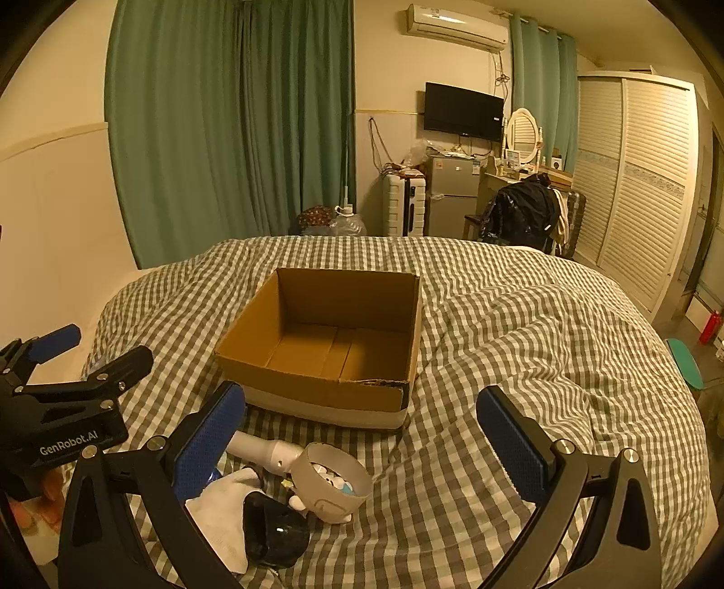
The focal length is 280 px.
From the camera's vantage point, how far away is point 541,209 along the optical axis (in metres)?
1.18

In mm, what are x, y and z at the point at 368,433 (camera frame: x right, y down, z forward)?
(9, 155, 306)

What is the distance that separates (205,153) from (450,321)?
5.242 ft

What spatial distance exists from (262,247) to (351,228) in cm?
122.6

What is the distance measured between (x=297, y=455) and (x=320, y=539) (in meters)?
0.10

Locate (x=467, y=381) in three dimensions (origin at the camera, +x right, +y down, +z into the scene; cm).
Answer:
(12.5, 9.2, 30.5)

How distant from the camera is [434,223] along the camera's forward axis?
2018 mm

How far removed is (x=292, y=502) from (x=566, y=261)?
851mm

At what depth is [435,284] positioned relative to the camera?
51.6 centimetres

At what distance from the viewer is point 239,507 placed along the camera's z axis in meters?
0.18

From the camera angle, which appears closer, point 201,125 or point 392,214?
point 201,125

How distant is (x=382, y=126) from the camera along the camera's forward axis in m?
1.94

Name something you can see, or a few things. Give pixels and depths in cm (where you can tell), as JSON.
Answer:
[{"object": "grey-rimmed cup-like toy", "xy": [331, 485]}, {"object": "bed", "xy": [543, 363], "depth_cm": 32.3}]

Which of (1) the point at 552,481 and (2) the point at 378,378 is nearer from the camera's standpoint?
(1) the point at 552,481

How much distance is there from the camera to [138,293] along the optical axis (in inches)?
18.81

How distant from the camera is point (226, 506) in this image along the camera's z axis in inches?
7.09

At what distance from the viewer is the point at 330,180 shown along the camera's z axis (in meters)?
2.26

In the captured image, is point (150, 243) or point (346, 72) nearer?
point (150, 243)
